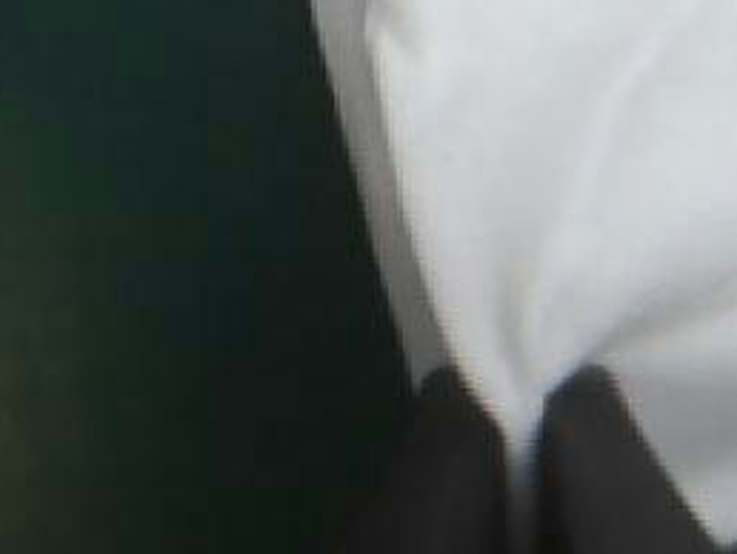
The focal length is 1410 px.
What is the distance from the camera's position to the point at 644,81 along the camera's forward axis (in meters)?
0.15

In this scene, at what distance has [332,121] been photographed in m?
0.16

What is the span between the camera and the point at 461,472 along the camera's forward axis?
98 mm

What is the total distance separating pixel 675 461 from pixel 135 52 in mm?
76

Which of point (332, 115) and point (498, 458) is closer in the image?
point (498, 458)

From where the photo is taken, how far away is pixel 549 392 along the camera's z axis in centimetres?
11.1

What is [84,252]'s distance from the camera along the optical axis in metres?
0.17

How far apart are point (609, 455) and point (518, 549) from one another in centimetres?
1.5

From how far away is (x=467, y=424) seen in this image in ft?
0.34

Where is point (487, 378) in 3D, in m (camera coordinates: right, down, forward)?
(0.009, 0.008, 0.114)

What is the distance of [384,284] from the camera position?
16.6 cm

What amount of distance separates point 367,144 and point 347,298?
0.064 ft

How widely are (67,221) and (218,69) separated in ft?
0.08

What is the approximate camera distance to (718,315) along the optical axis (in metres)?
0.14

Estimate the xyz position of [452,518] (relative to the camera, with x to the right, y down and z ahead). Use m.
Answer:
(0.006, 0.015, 0.093)

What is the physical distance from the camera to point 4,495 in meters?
0.17

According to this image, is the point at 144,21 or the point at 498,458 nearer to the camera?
the point at 498,458

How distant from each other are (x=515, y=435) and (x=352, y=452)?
0.07 m

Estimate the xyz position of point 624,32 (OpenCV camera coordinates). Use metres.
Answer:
(0.027, -0.026, 0.148)
